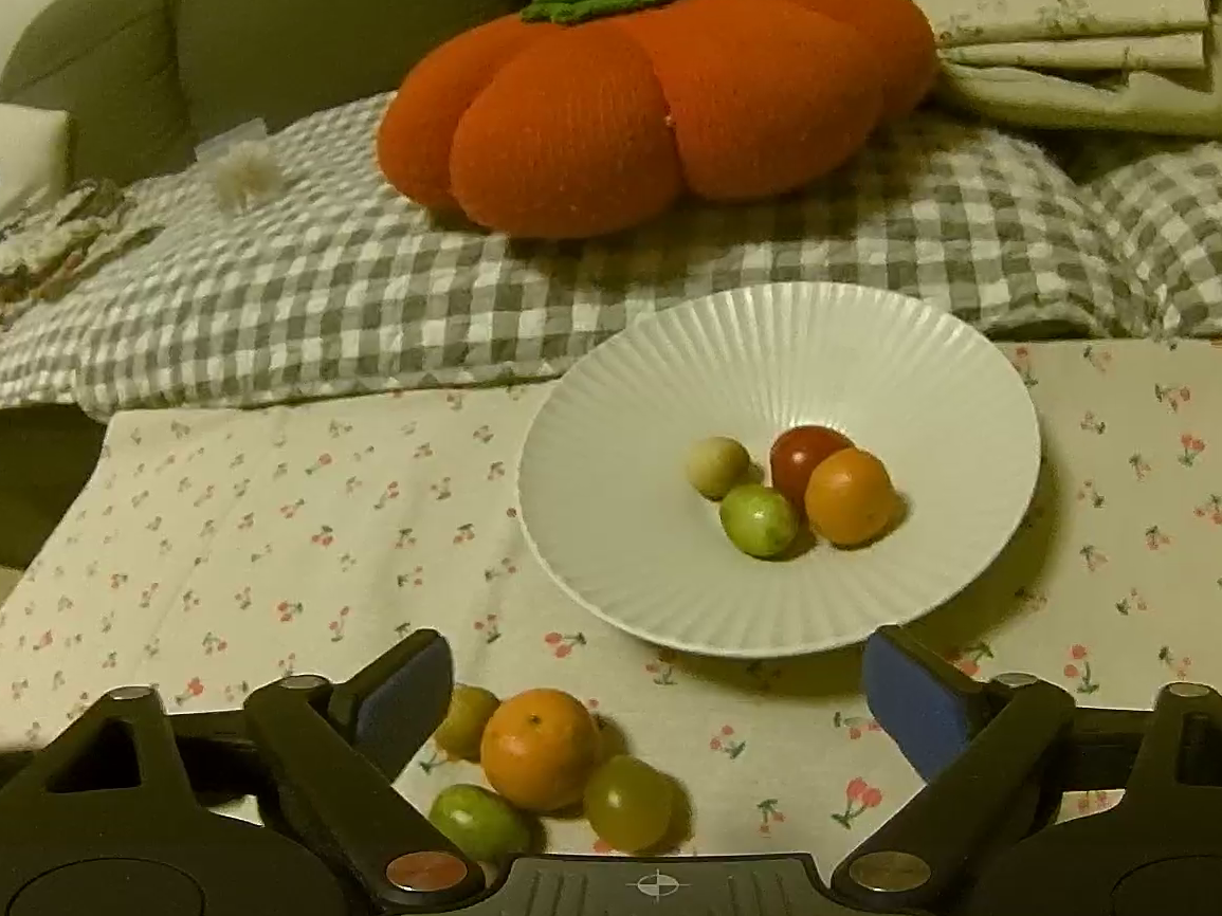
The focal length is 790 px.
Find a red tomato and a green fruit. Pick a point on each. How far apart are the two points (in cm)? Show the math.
Red tomato: pixel (807, 458), depth ~ 31.5 cm
Green fruit: pixel (758, 519), depth ~ 30.2 cm
Offset across the image ~ 3.2 cm
Depth offset = 31.5 - 30.2 = 1.3 cm
Straight-line distance = sqrt(offset across the image**2 + depth offset**2) = sqrt(3.2**2 + 1.3**2) = 3.5 cm
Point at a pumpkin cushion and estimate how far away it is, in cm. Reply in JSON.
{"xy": [659, 91], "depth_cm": 38.1}
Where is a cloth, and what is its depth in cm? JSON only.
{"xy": [235, 524], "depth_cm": 41.8}
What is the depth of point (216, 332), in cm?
50.1
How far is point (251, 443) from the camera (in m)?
0.47
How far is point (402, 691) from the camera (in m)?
0.11
